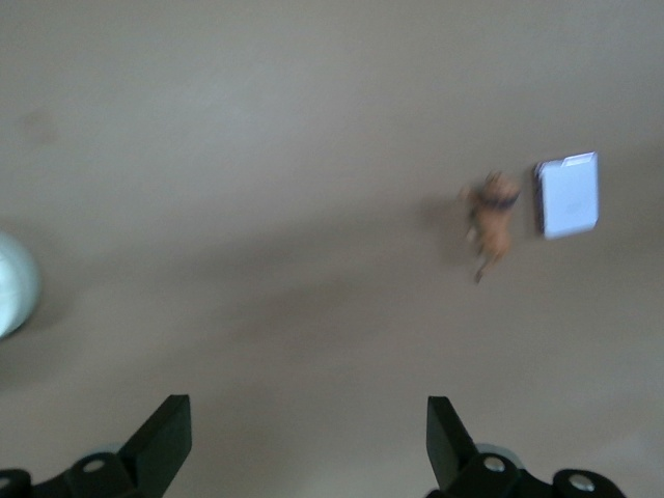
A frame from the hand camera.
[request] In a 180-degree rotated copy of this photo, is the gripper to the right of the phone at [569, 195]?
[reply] yes
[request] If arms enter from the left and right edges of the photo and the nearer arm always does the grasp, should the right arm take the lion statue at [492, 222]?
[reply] yes
